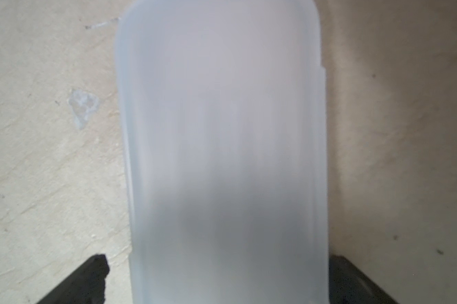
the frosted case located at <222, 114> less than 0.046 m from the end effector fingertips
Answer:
no
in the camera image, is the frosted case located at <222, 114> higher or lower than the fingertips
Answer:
higher
